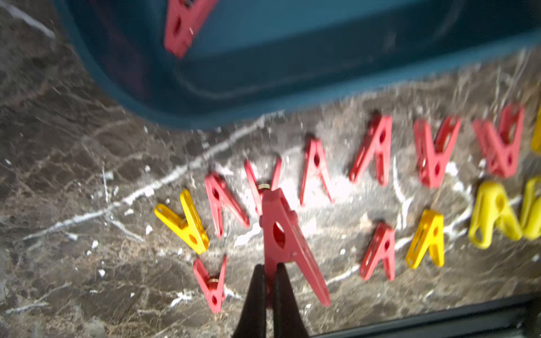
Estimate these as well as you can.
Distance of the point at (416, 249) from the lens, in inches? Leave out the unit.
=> 7.2
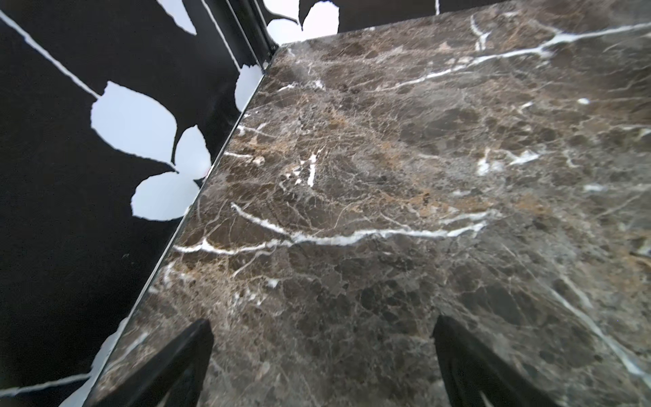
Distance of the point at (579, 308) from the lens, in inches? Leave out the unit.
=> 5.0
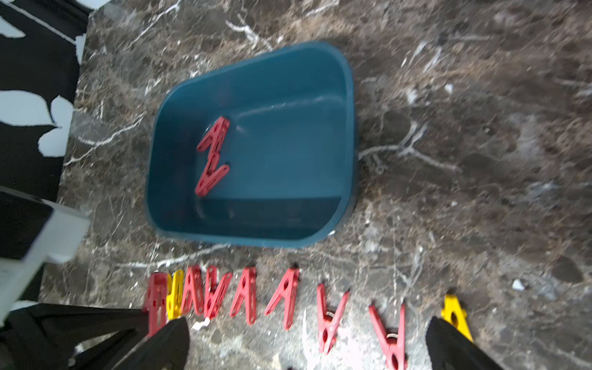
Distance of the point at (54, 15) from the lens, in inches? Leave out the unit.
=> 24.1
